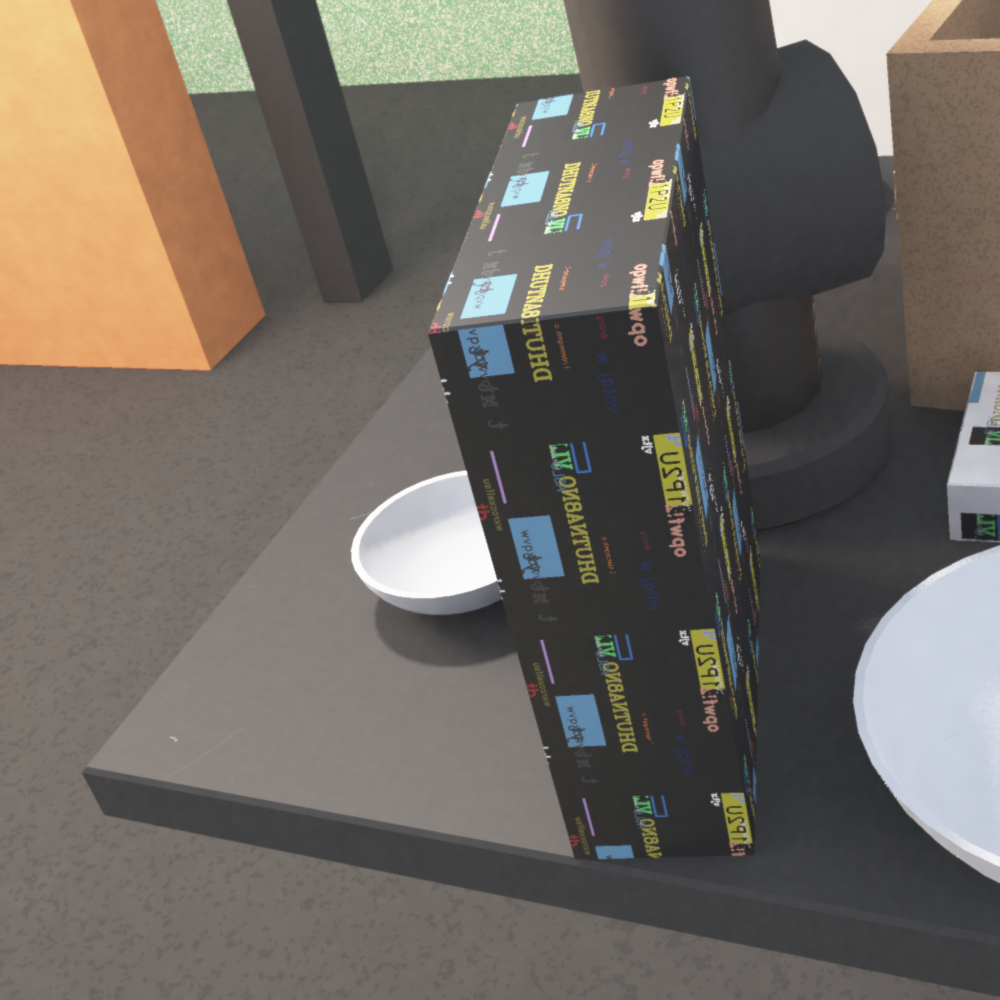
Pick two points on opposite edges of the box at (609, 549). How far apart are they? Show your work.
Real span ≈ 26.5 cm
Opposite edges: (543, 99), (655, 857)
Span in pixels = √((655 − 543)² + (857 − 99)²) = 766 px
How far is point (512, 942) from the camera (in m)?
1.509
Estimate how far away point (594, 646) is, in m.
0.444
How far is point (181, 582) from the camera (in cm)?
218.9
